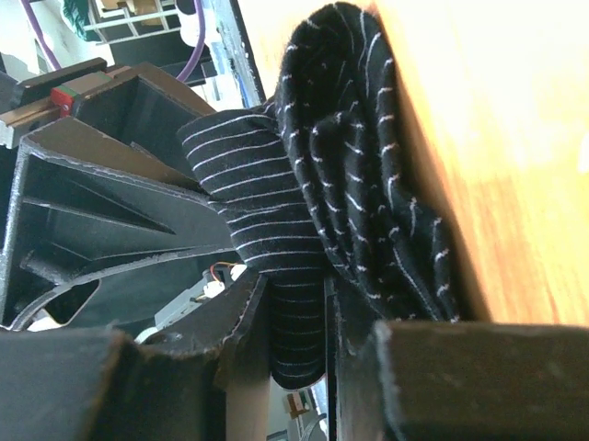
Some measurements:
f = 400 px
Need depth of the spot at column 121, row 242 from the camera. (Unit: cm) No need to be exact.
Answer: 15
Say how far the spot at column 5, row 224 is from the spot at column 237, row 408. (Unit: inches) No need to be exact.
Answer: 5
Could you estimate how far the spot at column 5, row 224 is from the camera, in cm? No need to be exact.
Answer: 15
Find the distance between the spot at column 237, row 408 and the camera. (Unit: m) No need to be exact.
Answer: 0.08
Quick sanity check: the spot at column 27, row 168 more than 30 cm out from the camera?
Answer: No
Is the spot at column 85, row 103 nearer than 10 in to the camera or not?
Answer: Yes
